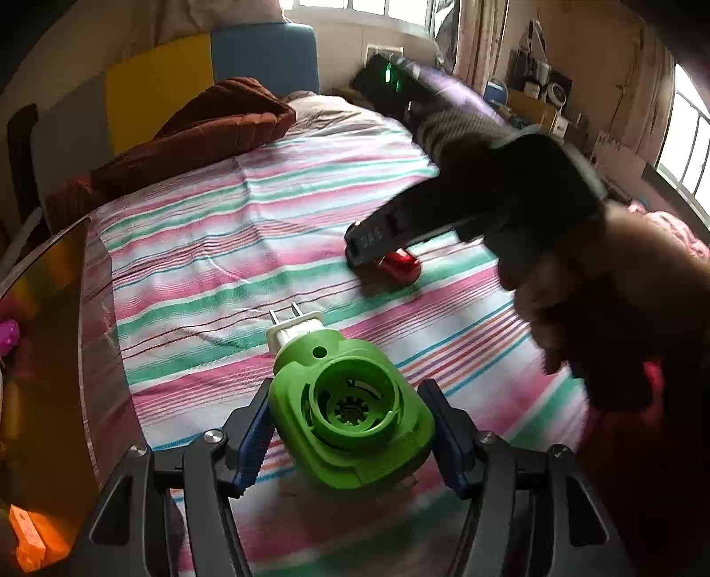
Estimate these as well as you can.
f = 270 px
- Which of these is closer to the viewer: the brown quilt @ 200,128 or the red tube @ 402,266?
- The red tube.
- Which of these is closer to the viewer: the point at 374,371 or the point at 191,302?
- The point at 374,371.
- Which of these is closer to the viewer: the point at 233,503 or the striped bed sheet @ 213,275?
- The point at 233,503.
- Which of these is closer to the viewer: the point at 446,426 or the point at 455,401?
- The point at 446,426.
- Which of these is closer to the viewer: the point at 385,147 or the point at 431,369?
- The point at 431,369.
- how far between the brown quilt @ 200,128 and the point at 374,371
(in cm)
- 43.1 cm.
